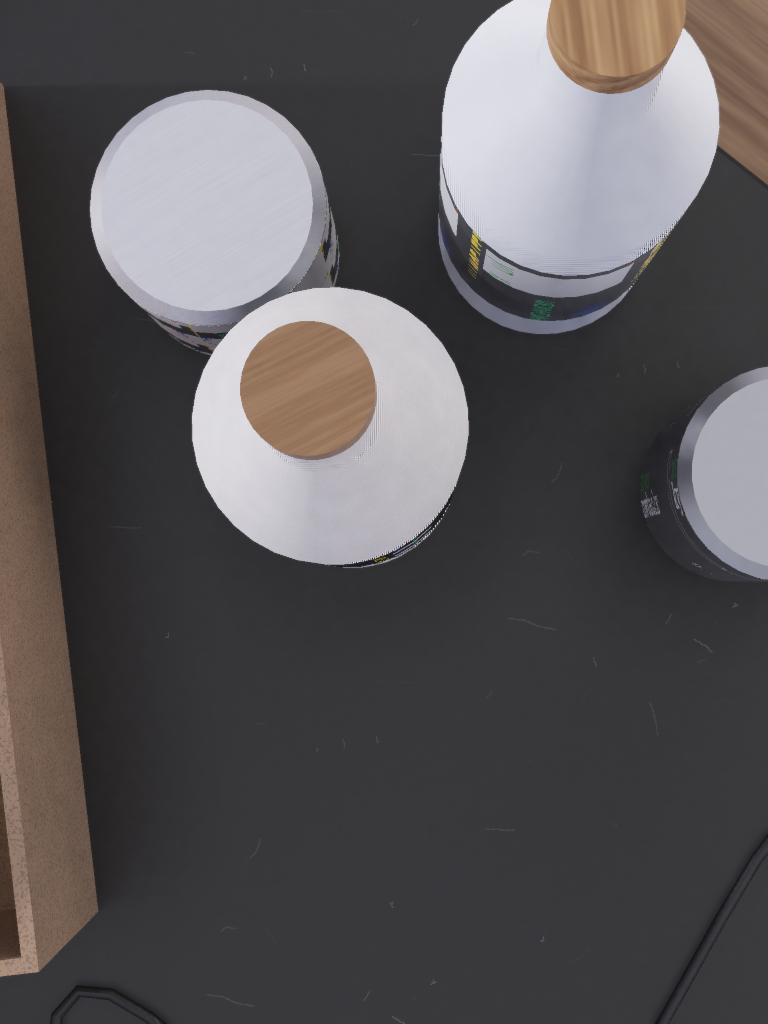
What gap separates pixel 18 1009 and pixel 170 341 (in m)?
0.246

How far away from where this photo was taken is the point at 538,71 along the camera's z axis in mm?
529

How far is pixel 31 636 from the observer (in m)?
0.712

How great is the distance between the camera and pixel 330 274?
746 millimetres

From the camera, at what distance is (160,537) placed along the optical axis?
30.75 inches

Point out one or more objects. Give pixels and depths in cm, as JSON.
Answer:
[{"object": "bottle", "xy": [570, 155], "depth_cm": 55.2}]

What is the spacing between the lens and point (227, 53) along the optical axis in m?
0.786

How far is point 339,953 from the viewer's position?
0.775 m

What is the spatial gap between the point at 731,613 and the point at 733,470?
131 mm

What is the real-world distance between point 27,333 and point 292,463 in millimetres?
273

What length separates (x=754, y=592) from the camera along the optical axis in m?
0.776

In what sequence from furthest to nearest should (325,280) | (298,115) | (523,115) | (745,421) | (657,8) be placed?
(298,115), (325,280), (745,421), (523,115), (657,8)

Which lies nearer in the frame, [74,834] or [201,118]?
[201,118]

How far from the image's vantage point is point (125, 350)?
2.570ft

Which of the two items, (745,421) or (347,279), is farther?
(347,279)

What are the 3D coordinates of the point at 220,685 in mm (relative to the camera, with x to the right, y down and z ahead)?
(-59, 62, 779)

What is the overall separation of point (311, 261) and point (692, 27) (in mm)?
895

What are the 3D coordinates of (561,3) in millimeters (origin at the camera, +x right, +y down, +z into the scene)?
(39, -113, 481)
